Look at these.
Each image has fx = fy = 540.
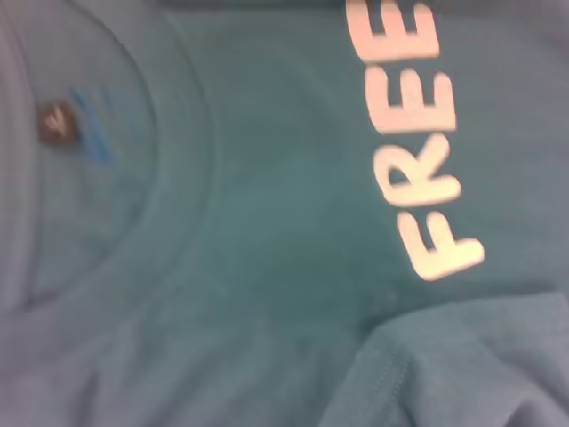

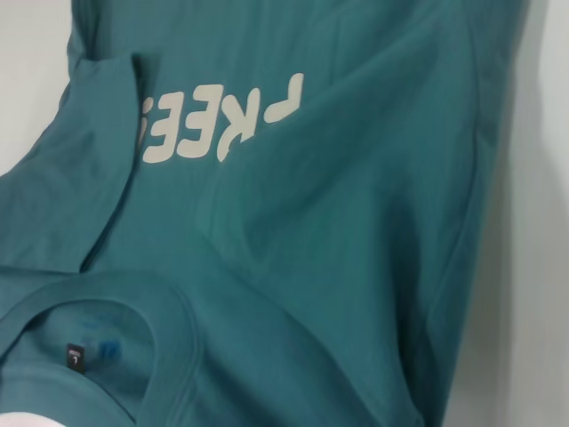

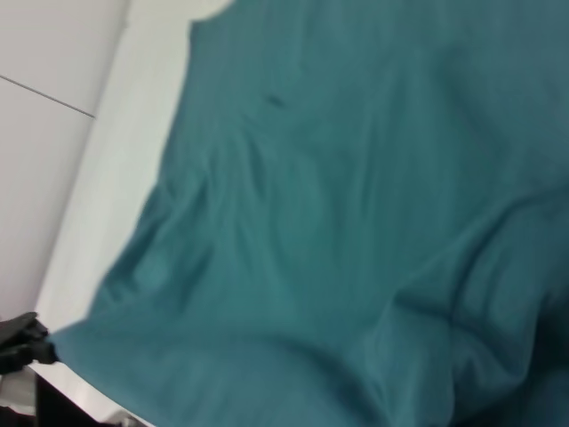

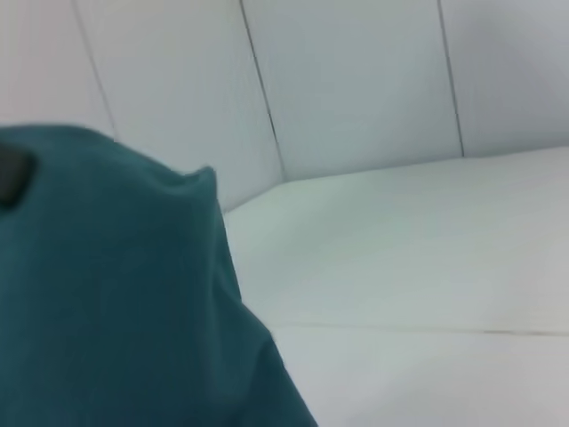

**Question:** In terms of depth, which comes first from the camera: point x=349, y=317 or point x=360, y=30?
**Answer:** point x=349, y=317

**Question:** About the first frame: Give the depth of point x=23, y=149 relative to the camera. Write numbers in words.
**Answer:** twenty-two centimetres

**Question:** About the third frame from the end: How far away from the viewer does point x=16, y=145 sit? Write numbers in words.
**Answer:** fifty-eight centimetres

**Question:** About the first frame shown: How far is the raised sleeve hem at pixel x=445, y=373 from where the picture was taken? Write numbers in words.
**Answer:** twenty-six centimetres

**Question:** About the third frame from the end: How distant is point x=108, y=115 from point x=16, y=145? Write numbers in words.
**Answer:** twenty-one centimetres

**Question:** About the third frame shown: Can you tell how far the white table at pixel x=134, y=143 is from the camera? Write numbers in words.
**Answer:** seventy-seven centimetres

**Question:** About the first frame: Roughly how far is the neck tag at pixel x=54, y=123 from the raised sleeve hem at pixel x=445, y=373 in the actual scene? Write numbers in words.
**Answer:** twenty-one centimetres

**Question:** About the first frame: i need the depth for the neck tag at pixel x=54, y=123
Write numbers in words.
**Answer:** twenty-three centimetres

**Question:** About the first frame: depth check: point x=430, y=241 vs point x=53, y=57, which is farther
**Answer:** point x=430, y=241

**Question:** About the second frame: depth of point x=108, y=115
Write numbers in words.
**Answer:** forty-three centimetres

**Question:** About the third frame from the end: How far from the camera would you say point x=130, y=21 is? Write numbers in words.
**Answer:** forty-five centimetres

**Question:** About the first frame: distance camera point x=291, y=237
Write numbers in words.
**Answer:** twenty-five centimetres

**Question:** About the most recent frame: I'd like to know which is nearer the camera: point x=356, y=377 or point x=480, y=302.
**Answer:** point x=356, y=377

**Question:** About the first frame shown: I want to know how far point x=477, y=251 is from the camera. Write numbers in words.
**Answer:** twenty-eight centimetres

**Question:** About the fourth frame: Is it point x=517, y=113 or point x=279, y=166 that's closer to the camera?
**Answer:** point x=517, y=113

